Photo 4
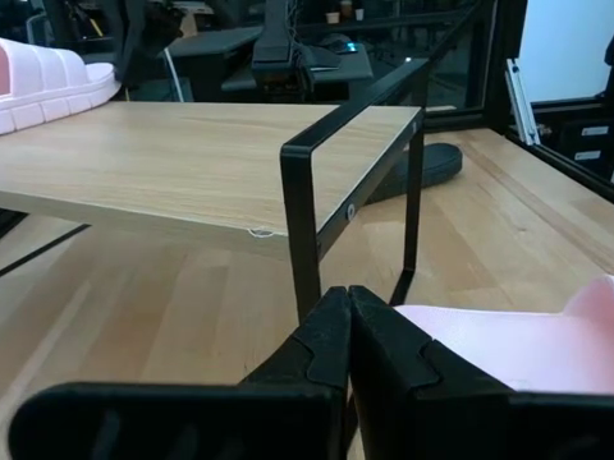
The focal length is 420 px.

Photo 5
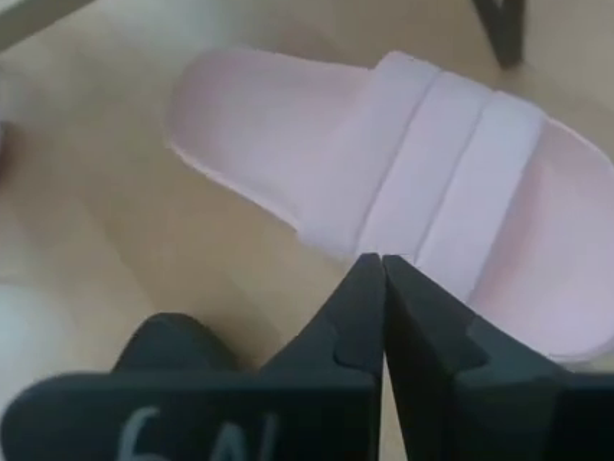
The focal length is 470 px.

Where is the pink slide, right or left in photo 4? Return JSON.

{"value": "left"}

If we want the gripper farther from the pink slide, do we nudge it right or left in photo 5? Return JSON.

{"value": "left"}

